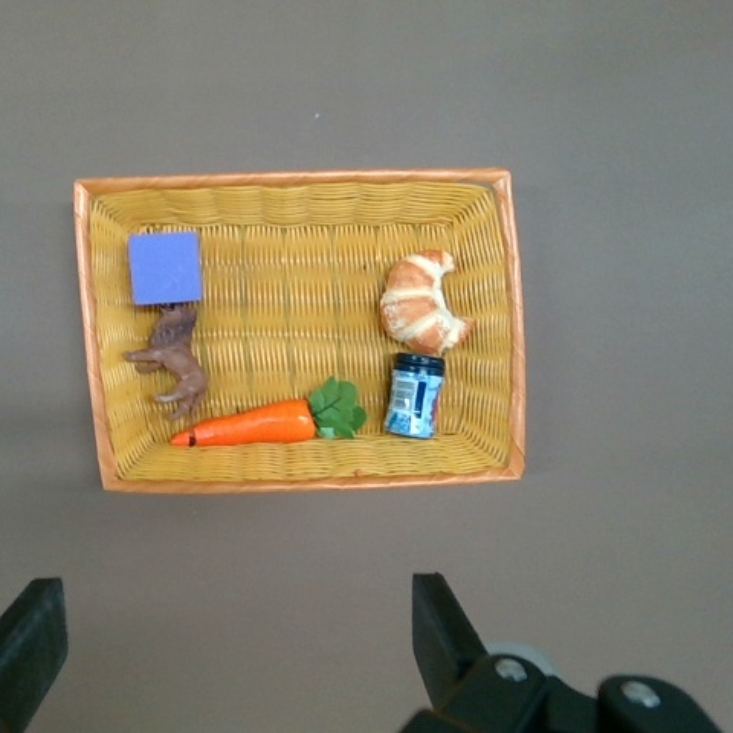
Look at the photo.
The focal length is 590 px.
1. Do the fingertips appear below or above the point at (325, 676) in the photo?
above
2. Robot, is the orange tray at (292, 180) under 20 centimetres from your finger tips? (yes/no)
no
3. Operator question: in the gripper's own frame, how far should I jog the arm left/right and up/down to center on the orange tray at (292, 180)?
2.5 centimetres to the right, 18.3 centimetres up
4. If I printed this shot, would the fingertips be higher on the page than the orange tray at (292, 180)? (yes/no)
no
